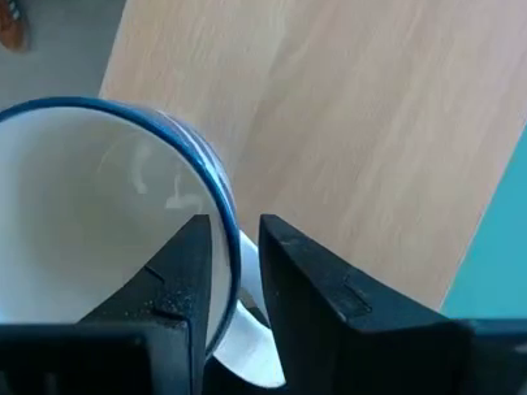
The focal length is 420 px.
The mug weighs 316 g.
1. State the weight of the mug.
316 g
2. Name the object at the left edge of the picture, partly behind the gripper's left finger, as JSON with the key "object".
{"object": "mug"}
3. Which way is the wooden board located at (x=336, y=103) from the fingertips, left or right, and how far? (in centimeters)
Right 5.4 cm
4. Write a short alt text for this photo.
A black gripper closes in on the rim of a white mug with a blue edge on a light wood surface.
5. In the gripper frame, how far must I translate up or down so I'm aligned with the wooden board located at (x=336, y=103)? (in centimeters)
Up 1.3 cm
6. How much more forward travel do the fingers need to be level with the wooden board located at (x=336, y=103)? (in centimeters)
10.7 cm
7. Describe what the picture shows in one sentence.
Seen from above, two dark gripper fingers straddle the side of an empty blue-rimmed mug on a pale wooden tabletop, with a teal area at the right.
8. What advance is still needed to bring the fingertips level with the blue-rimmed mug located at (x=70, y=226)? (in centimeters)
3.1 cm
